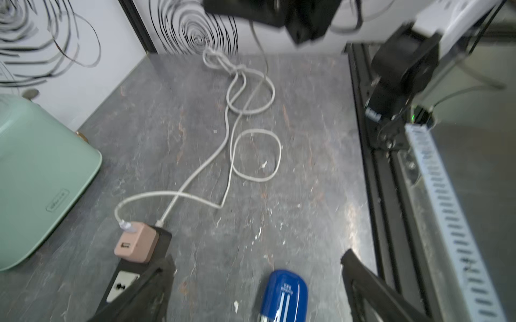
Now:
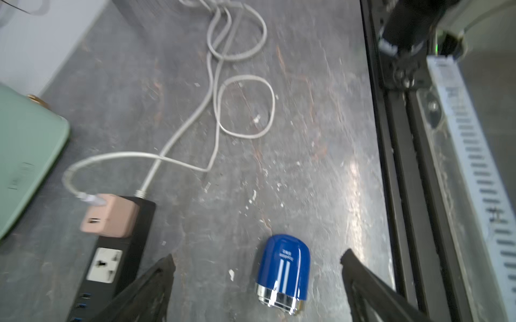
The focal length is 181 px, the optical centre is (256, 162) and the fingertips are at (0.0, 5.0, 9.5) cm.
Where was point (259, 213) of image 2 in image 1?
[263, 249]
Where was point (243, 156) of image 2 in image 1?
[251, 196]
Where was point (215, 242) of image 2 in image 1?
[223, 274]
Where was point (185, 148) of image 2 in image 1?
[201, 185]
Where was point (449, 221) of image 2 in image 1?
[429, 267]
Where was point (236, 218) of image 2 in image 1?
[242, 252]
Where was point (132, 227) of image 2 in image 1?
[151, 254]
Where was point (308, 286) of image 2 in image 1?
[305, 320]
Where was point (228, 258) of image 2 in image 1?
[234, 290]
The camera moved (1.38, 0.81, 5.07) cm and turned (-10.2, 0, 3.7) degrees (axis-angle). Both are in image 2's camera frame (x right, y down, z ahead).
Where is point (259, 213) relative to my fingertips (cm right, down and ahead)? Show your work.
In image 1: (263, 249)
Lens distortion: small
With the camera's turn undone = (263, 249) rotated by (10.2, 0, -3.7) degrees = (267, 212)
Parallax in x = 267 - 259 = 8 px, too small to triangulate
Depth ≈ 25.1 cm
Right of the camera ≈ 0.4 cm
Down from the camera ≈ 6.6 cm
Offset = (right, down, depth) - fingertips = (0.4, 6.6, 25.1) - (0.0, 5.0, 9.5) = (0.4, 1.6, 15.6) cm
Would the fingertips close on that exact spot? no
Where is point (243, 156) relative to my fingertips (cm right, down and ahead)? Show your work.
In image 1: (251, 196)
Lens distortion: small
With the camera's turn undone = (251, 196) rotated by (10.2, 0, -3.7) degrees = (252, 164)
Parallax in x = 252 - 243 = 9 px, too small to triangulate
Depth ≈ 28.8 cm
Right of the camera = (x - centre x) × depth / focal length = (243 - 256) × 28.8 / 181 = -2.1 cm
Down from the camera = (y - centre y) × depth / focal length = (156 - 162) × 28.8 / 181 = -1.0 cm
Offset = (right, down, depth) - fingertips = (-2.1, -1.0, 28.8) - (0.0, 5.0, 9.5) = (-2.1, -6.0, 19.3) cm
Would the fingertips close on that exact spot? no
